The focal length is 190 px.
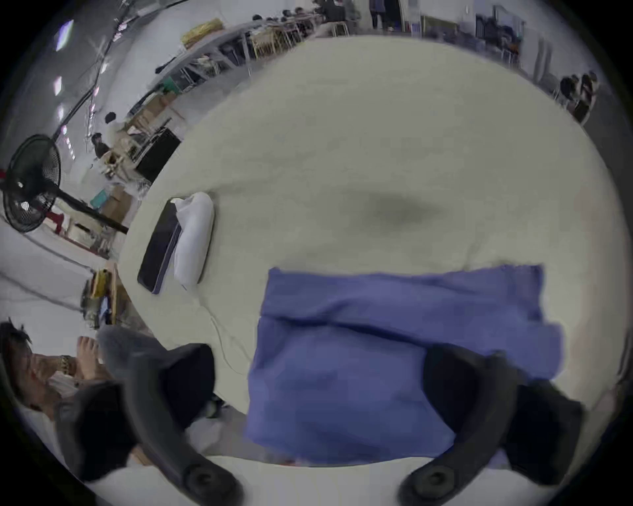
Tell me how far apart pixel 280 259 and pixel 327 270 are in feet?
0.18

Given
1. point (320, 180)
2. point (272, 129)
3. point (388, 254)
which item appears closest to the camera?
point (388, 254)

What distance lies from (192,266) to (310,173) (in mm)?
203

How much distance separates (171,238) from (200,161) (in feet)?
0.62

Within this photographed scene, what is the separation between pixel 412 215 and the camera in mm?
176

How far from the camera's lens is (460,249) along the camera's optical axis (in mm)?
152

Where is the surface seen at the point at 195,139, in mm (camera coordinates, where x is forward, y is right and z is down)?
(400, -349, -327)

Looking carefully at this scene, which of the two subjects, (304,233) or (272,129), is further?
(272,129)

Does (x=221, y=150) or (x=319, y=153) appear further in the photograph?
(x=221, y=150)

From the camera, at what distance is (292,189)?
8.88 inches

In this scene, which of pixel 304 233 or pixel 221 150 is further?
pixel 221 150

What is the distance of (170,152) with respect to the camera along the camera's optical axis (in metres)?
0.96

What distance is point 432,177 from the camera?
0.18m

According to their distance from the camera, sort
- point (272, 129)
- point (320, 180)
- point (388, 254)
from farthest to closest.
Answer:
point (272, 129), point (320, 180), point (388, 254)

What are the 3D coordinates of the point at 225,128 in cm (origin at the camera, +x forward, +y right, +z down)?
(35.7, -22.4, -30.7)

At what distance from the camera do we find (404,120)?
22.1 cm

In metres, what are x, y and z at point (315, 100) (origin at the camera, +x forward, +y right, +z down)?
(0.294, -0.003, -0.307)

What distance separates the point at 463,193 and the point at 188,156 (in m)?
0.56

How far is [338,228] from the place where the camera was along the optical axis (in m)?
0.19

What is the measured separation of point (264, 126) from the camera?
30.2 cm

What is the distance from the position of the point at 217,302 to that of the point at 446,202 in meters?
0.29

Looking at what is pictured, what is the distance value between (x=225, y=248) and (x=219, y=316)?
8.7 cm

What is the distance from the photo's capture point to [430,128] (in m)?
0.20
